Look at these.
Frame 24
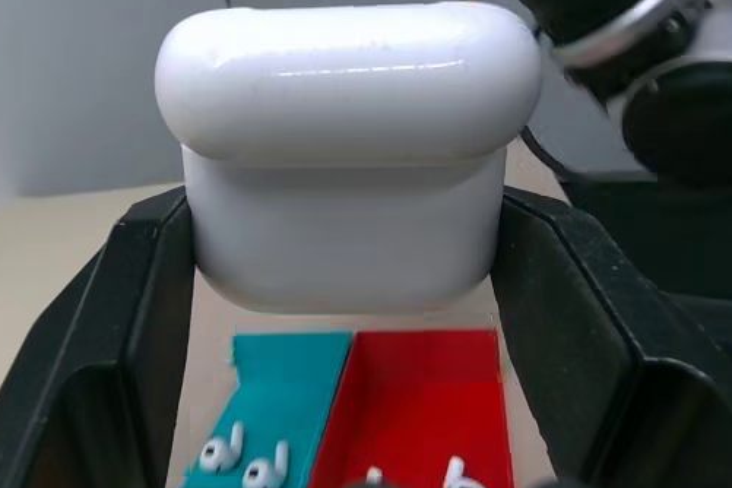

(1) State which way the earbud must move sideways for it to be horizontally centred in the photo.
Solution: Right
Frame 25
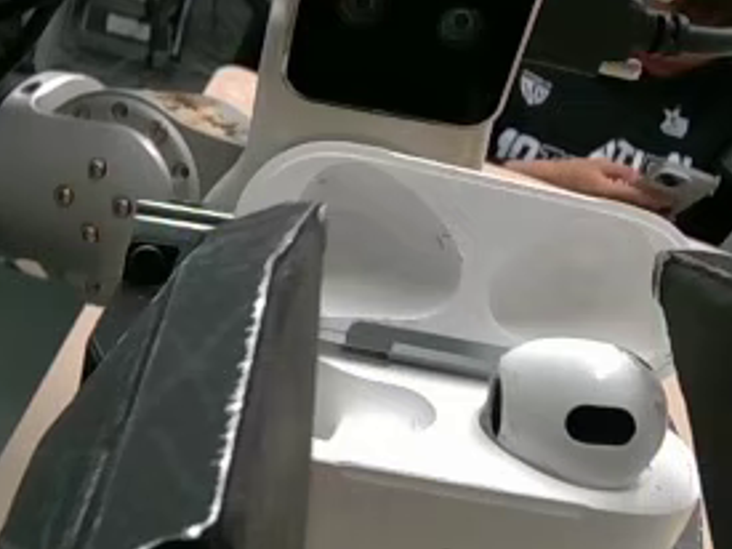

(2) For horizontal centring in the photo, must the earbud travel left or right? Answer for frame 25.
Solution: Left
